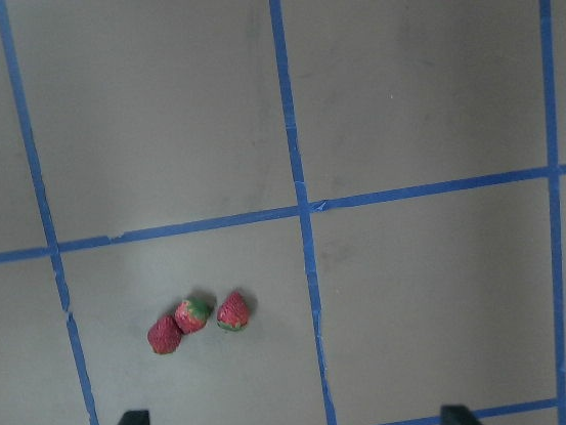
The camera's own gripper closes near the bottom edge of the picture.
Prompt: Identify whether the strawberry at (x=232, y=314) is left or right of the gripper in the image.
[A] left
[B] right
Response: [A]

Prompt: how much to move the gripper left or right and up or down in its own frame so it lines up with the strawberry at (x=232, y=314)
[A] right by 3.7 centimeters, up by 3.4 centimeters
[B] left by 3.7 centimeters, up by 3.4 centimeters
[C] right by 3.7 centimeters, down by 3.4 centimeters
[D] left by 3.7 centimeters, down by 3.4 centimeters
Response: [D]

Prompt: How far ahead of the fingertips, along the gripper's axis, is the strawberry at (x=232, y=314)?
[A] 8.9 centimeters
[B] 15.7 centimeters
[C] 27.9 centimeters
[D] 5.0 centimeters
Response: [C]

